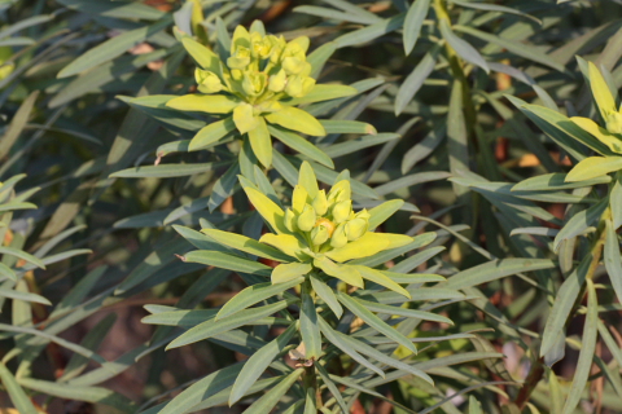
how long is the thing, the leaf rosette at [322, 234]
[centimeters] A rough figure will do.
8 centimeters.
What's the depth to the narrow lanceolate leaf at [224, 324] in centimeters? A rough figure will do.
40 centimeters.
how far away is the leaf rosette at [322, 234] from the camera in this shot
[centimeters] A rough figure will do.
38 centimeters.
